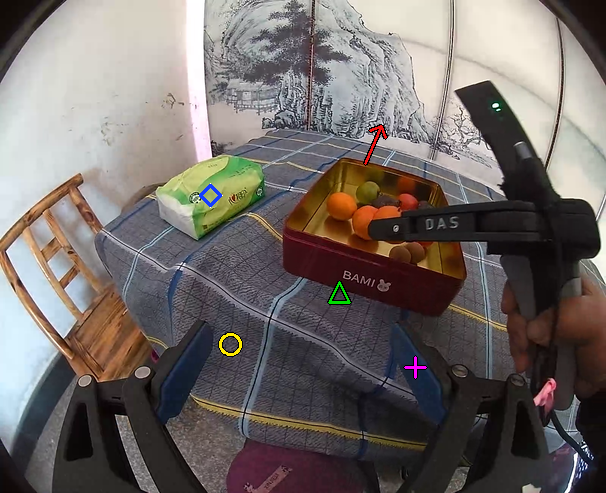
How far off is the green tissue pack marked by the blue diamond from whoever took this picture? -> 25.8 cm
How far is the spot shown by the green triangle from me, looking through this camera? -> 21.6 cm
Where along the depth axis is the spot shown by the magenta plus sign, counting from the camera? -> 7.6 cm
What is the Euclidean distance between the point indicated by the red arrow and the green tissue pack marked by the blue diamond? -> 73.6 cm
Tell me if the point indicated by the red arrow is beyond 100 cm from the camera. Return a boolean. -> false
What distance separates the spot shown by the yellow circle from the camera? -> 18.8 cm
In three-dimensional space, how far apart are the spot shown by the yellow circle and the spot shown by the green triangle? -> 11.0 cm
